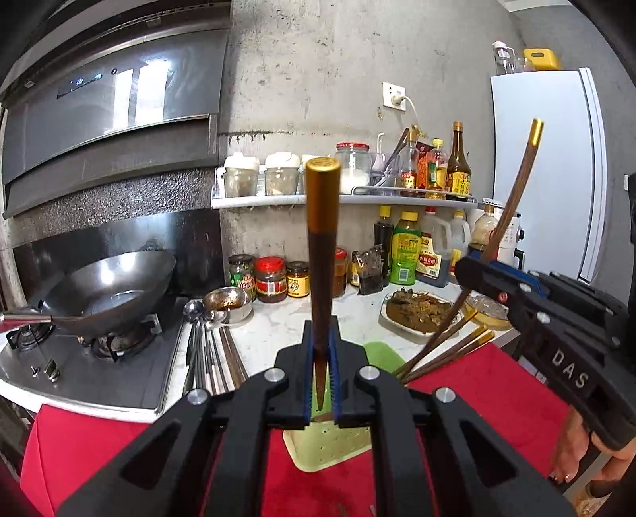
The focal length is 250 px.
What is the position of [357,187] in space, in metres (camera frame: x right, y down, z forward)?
(0.096, -0.193, 0.566)

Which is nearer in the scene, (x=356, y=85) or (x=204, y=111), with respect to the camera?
(x=204, y=111)

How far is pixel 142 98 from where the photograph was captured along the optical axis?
375mm

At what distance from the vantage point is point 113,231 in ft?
1.681

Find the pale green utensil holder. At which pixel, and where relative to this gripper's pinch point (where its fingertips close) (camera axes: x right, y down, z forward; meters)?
(329,442), offset (0.013, 0.151, 0.083)

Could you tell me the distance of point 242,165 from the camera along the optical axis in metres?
0.481

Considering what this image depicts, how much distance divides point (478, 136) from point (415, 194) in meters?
0.536

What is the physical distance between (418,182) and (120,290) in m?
0.895

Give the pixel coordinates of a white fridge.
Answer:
(557,167)

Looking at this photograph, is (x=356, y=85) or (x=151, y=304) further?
(x=356, y=85)

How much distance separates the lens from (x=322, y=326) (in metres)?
0.086

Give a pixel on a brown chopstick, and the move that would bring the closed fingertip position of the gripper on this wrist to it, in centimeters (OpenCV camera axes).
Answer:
[323,247], offset (0.2, -4.0, -7.3)

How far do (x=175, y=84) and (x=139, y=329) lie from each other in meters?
0.585

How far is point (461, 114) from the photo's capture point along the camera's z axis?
0.697 meters

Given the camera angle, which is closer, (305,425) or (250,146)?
(305,425)

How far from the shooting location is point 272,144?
584mm

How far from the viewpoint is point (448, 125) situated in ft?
2.297

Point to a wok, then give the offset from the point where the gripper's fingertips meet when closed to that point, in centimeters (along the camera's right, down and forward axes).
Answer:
[107, 290], offset (-55.2, 2.3, 33.5)

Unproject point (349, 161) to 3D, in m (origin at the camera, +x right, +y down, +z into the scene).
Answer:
(0.081, -0.264, 0.564)

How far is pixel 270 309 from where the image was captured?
24.82 inches

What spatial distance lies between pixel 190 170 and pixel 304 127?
325 millimetres
